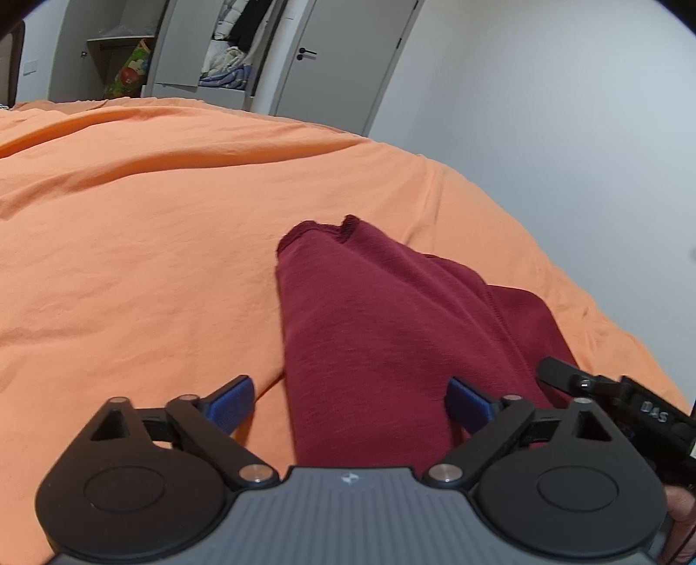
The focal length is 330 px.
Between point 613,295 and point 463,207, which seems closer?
point 463,207

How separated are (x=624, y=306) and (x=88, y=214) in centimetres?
173.2

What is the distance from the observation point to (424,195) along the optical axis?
483 mm

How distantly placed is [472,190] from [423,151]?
7.368ft

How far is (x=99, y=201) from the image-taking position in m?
0.199

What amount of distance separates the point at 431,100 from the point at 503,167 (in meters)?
1.185

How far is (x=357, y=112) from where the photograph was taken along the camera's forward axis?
256.7 centimetres

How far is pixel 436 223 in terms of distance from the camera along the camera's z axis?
0.403m

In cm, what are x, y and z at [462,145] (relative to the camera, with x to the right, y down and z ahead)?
(83.9, -115.5, 211.9)

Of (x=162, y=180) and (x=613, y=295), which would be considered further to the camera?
(x=613, y=295)

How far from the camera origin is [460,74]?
2078mm

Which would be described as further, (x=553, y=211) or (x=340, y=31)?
(x=340, y=31)

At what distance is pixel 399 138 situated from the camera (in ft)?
9.240

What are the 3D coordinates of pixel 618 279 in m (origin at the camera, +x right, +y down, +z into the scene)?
(1.249, -0.094, 1.115)

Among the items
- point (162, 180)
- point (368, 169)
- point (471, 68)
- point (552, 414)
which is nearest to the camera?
point (552, 414)

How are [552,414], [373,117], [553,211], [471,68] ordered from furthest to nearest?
[373,117], [471,68], [553,211], [552,414]

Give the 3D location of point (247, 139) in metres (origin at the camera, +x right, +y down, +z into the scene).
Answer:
(-0.143, -0.224, 0.395)

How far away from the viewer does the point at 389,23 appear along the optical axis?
79.09 inches

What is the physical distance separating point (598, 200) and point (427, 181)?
4.221ft

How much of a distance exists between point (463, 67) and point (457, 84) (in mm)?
176

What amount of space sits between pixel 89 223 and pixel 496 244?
1.606ft

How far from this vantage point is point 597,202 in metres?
1.193

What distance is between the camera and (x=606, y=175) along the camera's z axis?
1.122 metres
